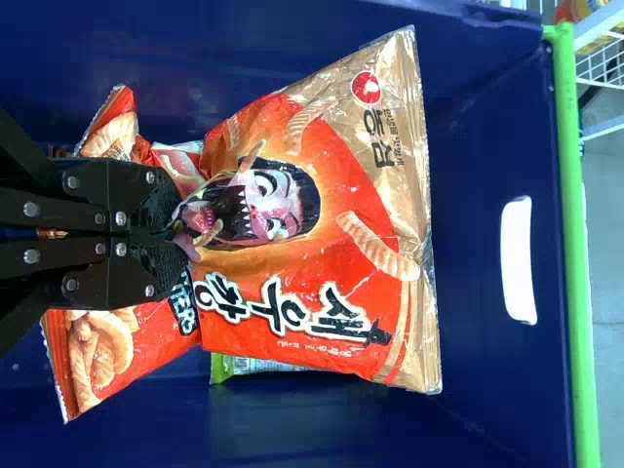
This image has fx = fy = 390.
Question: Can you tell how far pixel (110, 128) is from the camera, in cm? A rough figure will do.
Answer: 17

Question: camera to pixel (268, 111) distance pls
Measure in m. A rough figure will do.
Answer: 0.16

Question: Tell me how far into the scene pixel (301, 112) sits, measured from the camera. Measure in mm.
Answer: 157

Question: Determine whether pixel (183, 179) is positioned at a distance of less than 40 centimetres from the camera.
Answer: Yep.

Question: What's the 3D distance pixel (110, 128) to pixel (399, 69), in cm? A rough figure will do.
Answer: 13

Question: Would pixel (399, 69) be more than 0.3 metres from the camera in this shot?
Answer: Nope.

